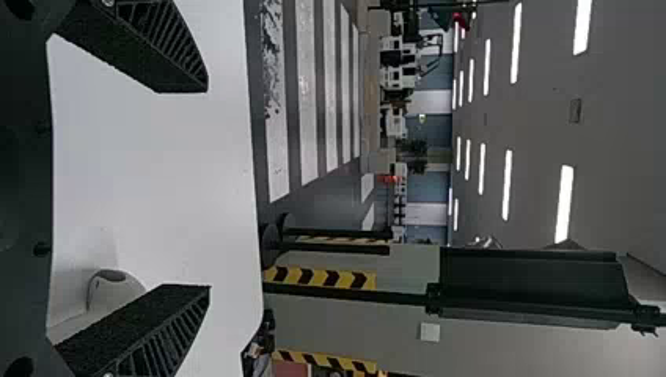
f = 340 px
Operator: Guess how far the spot at (520, 55) is from the lens.
Robot: Around 5.47 m.
Operator: What's the depth of the spot at (531, 162) in this frame?
Robot: Around 4.84 m.
Operator: What distance separates the spot at (561, 165) from the spot at (98, 228)?
Robot: Around 4.48 m.
Operator: I want to know how far the spot at (98, 228) is from the camera.
Robot: Around 0.33 m.
Operator: i need the depth for the spot at (544, 29)
Robot: Around 4.49 m.
